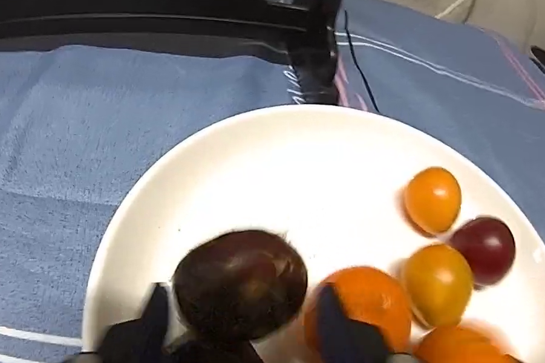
The yellow-orange tomato at column 430, row 197, as compared with the dark plum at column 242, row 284, is found further to the right in the image.
Carrying the white plate at column 316, row 175 to the yellow-orange tomato at column 430, row 197 means a horizontal move to the right in the frame.
Considering only the image's vertical axis, the way the dark plum lies from the yellow-orange tomato at column 430, row 197 is down.
